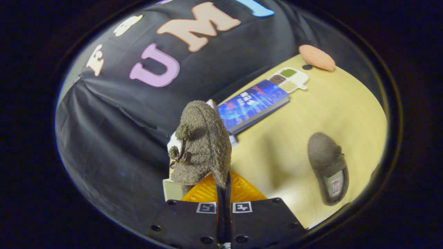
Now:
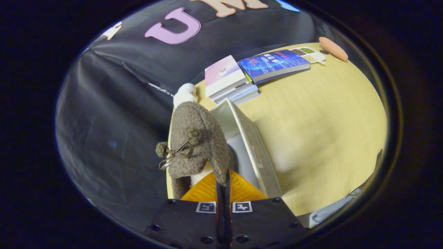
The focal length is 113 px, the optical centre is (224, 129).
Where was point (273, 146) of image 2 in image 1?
hidden
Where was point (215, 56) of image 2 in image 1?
[201, 96]
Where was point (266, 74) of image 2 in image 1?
[240, 123]
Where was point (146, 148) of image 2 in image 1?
[151, 183]
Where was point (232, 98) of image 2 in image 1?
hidden
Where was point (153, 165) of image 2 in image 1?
[159, 197]
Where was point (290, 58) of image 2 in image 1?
[266, 94]
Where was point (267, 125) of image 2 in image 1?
[245, 174]
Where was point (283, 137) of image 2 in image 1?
[259, 185]
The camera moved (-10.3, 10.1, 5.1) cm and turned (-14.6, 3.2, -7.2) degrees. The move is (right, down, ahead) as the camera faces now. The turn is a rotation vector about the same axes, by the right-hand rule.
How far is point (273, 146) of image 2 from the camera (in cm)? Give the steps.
In image 1: hidden, so can't triangulate
Depth ≈ 30.8 cm
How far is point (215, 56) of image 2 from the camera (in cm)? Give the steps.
In image 1: (201, 96)
Lens distortion: too large to triangulate
Depth ≈ 61.0 cm
